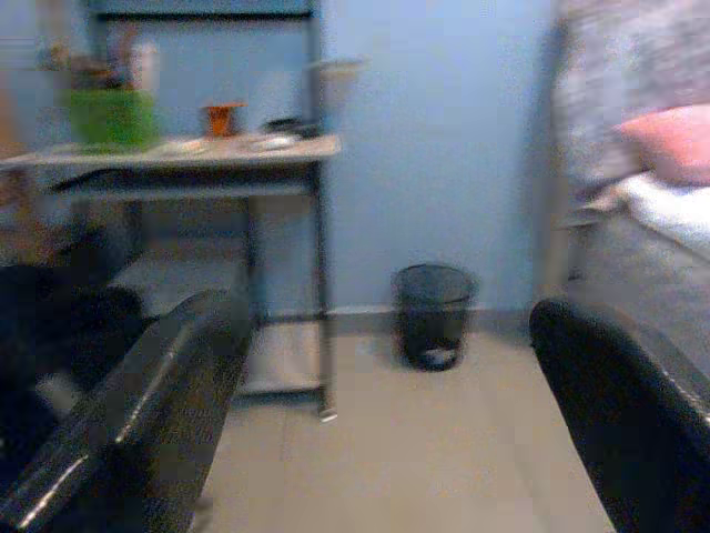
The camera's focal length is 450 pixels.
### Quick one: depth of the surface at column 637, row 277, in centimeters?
99.0 cm

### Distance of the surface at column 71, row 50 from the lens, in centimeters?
102.4 cm

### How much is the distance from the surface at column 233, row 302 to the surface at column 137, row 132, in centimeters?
93.7 cm

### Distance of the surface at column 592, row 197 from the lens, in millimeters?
1123 mm

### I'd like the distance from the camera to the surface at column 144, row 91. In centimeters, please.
92.5 cm

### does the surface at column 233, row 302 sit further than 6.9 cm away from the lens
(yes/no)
Yes

